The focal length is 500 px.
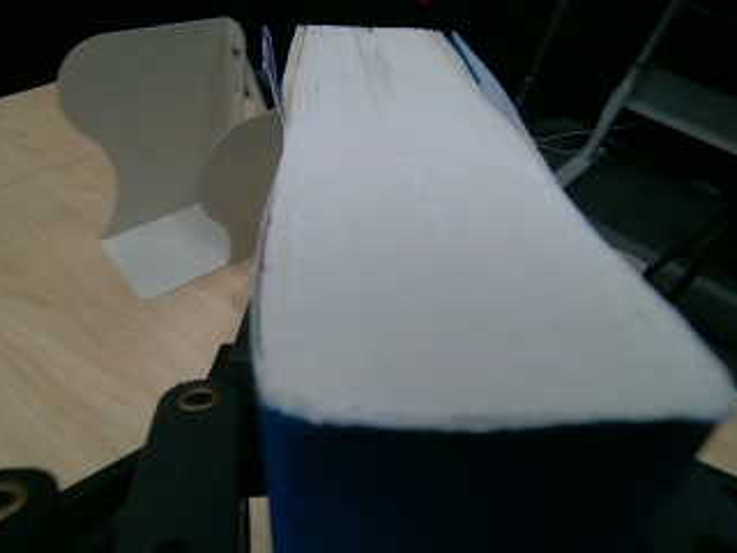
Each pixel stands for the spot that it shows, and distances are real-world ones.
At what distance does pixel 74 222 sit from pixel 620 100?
1703 millimetres

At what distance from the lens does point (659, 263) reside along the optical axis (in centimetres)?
145.6

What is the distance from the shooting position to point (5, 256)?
0.40m

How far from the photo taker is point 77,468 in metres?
0.30

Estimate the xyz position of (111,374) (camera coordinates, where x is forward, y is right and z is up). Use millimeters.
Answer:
(345, -184, -70)

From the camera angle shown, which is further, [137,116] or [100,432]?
[137,116]

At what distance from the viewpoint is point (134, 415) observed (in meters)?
0.33

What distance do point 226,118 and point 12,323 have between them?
24.0cm

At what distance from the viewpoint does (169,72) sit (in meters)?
0.37

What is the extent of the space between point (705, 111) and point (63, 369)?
188.8 cm

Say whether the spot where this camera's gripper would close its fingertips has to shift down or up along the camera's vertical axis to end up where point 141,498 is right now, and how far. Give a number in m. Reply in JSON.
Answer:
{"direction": "down", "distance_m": 0.021}

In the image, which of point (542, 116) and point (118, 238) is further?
point (542, 116)

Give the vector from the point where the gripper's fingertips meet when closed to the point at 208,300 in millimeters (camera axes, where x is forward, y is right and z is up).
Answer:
(292, -132, -14)

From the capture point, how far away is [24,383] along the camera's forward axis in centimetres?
32.8

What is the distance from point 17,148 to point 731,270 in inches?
49.06

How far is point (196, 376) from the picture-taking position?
0.36m

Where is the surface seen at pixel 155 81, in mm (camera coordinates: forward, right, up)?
(370, -163, 149)

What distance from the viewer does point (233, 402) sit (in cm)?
7.9

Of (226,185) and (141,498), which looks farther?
(226,185)

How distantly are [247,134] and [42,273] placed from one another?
216mm

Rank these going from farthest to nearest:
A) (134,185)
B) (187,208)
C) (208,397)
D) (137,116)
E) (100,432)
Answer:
(187,208) > (134,185) > (137,116) > (100,432) > (208,397)

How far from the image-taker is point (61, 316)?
368 millimetres

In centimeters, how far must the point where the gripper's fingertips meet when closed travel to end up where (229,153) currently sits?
25.4

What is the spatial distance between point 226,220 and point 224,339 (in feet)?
0.30

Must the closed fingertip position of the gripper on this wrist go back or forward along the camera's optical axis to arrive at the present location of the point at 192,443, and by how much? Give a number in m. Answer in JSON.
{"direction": "back", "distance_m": 0.043}

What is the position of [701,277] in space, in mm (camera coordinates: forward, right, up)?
(1604, 1016, -4)

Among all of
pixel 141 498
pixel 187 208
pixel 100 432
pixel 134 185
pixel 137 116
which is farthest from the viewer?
pixel 187 208
